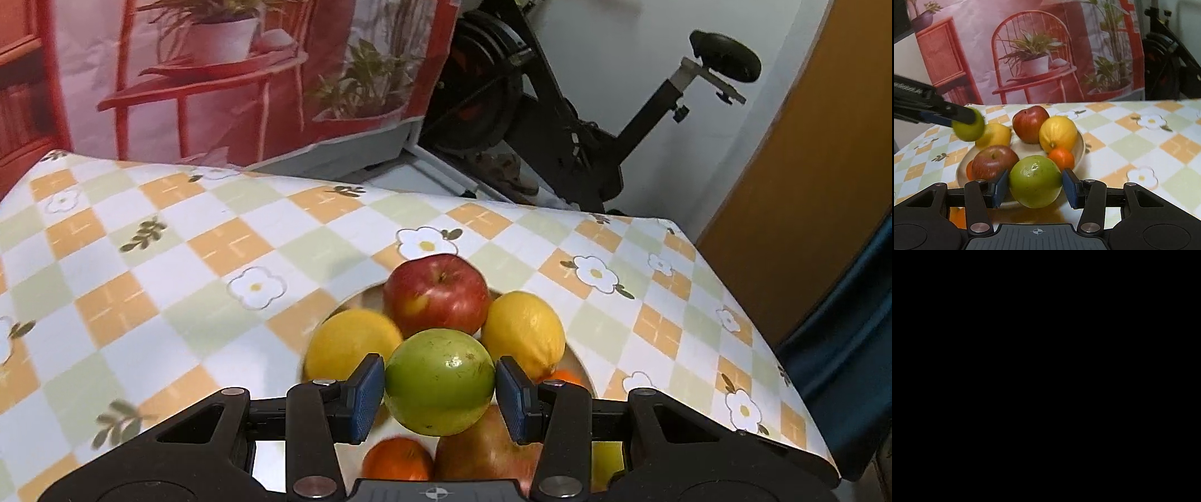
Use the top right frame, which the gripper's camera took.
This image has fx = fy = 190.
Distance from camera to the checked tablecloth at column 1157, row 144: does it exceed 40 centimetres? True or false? False
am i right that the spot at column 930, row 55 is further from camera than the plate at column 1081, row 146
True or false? True
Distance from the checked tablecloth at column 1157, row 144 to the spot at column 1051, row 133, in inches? Approx. 6.3 inches
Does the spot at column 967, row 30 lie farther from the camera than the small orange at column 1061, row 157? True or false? True
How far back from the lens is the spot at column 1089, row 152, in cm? Approx. 27.2 centimetres
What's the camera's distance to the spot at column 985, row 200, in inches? Approx. 3.7 inches
